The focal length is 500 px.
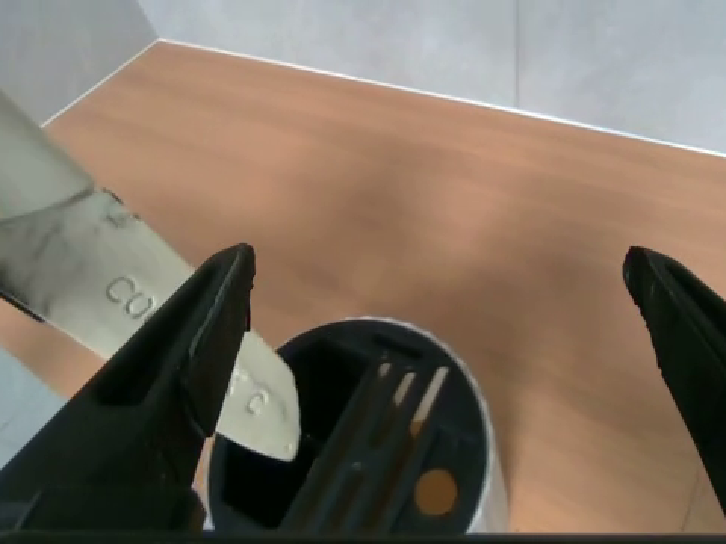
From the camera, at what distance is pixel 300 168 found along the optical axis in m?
0.76

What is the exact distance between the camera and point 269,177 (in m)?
0.76

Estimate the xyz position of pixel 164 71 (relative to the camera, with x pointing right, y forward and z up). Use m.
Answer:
(-0.389, 1.005, 0.396)

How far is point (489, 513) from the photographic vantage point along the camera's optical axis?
0.24 metres

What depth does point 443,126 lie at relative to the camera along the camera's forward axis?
720mm

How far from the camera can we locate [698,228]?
0.51 metres

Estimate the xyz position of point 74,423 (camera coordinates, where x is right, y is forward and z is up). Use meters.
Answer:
(-0.043, 0.077, -0.023)

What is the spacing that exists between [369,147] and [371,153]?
1.4 centimetres

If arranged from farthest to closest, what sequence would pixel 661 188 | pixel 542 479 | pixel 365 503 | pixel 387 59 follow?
pixel 387 59 → pixel 661 188 → pixel 542 479 → pixel 365 503

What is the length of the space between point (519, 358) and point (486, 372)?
0.119 ft

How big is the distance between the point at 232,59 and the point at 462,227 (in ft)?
2.06

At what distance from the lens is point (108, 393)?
0.277 ft

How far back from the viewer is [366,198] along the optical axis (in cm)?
68.0

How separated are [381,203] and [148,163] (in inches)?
17.21

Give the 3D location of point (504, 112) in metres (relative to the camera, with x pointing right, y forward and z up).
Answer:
(0.201, 0.684, 0.227)

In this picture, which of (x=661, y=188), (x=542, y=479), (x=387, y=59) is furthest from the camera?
(x=387, y=59)

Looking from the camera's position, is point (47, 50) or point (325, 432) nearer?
point (325, 432)

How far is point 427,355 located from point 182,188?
642mm

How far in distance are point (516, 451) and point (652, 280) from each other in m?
0.36

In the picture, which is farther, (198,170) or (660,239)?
(198,170)

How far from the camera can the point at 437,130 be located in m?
0.72

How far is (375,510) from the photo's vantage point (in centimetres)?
23.8

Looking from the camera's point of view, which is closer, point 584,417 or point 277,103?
point 584,417
